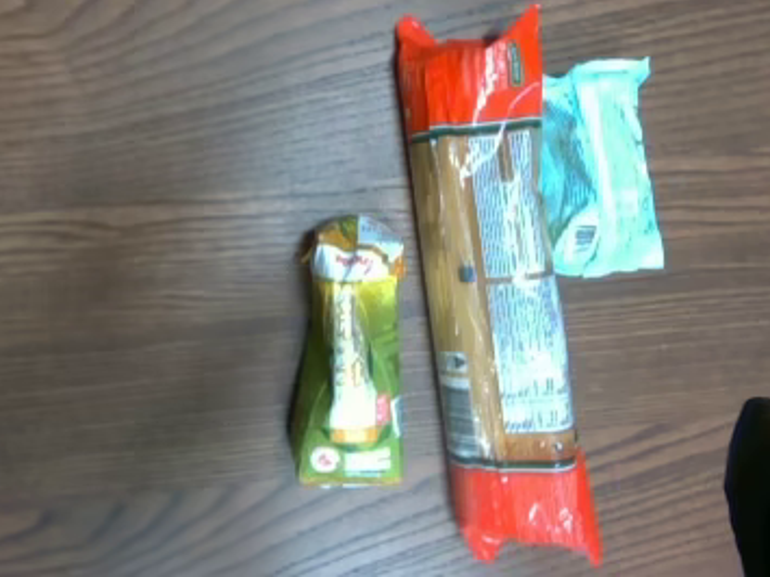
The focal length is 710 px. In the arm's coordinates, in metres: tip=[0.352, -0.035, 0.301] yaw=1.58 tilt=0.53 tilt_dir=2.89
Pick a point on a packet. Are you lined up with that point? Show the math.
Packet: pixel (469, 79)
Where the gripper would land: (262, 278)
Gap right in the image ≈ 0.106 m
Gap up in the image ≈ 0.108 m
Image right, in the arm's axes = (cos(yaw), sin(yaw)) = (cos(1.58), sin(1.58)) = (-0.009, 1.000)
Image up, in the arm's axes = (-sin(yaw), cos(yaw)) = (-1.000, -0.009)
Move = gap right · image right + gap up · image up = 0.106 · (-0.009, 1.000) + 0.108 · (-1.000, -0.009) = (-0.109, 0.105) m
Target = tip + move = (0.352, -0.035) + (-0.109, 0.105) = (0.243, 0.070) m
Distance to move = √((-0.109)² + 0.105²) = 0.151 m
Lined up (within 0.02 m)? 0.151 ≥ 0.02, so no
